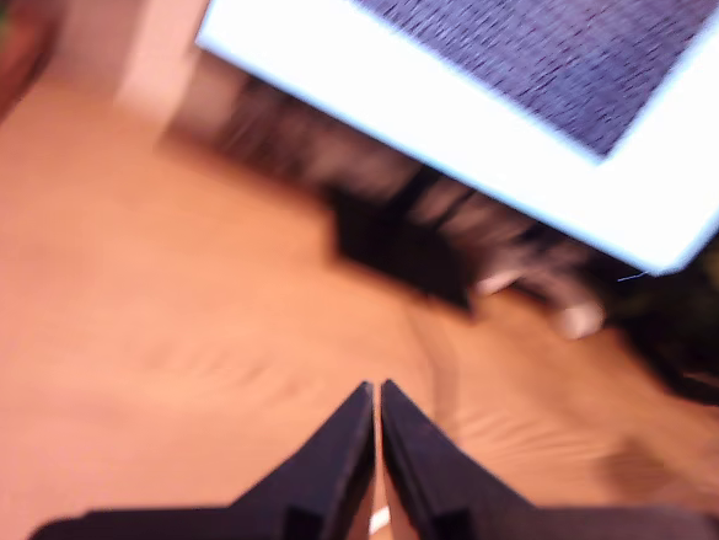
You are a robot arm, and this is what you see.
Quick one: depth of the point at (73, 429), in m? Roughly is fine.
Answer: Approximately 0.28 metres.
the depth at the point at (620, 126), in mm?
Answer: Roughly 517 millimetres.
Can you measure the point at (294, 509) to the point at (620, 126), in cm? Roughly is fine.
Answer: Somewhere around 54 centimetres.
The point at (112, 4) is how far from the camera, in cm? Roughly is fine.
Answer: The camera is 51 centimetres from the point at (112, 4).
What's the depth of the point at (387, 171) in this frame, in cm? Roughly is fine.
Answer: 69 centimetres from the camera.
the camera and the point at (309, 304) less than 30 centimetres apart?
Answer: No
